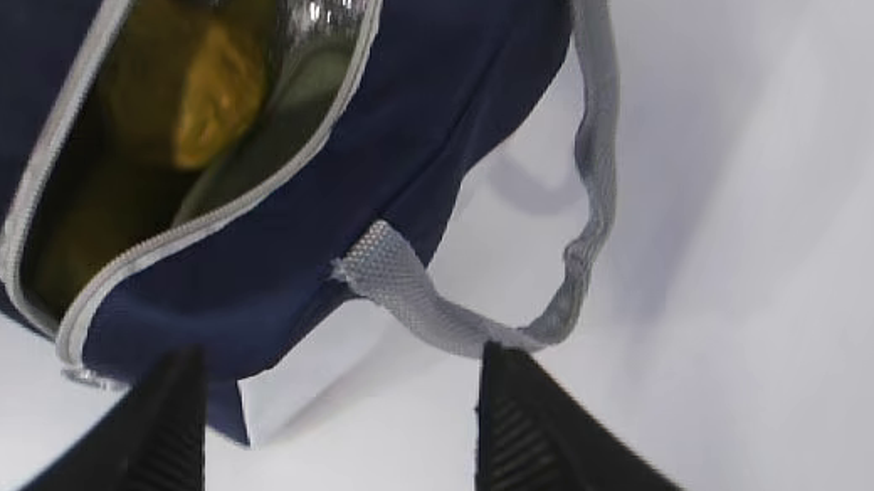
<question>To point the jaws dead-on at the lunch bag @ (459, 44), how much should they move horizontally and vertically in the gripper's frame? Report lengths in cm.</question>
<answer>Go 3.7 cm to the right and 2.4 cm up.</answer>
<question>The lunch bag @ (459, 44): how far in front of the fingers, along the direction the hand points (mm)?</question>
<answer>137 mm in the pointing direction.</answer>
